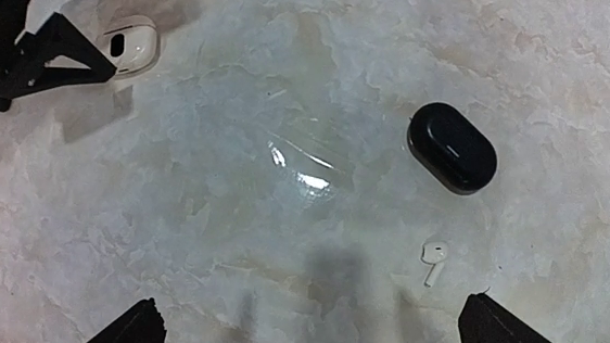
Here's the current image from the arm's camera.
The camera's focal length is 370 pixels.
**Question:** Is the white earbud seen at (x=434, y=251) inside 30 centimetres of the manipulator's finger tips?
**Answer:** yes

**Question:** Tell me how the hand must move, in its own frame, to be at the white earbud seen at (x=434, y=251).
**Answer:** right: 8.2 centimetres, down: 7.7 centimetres, forward: 10.8 centimetres

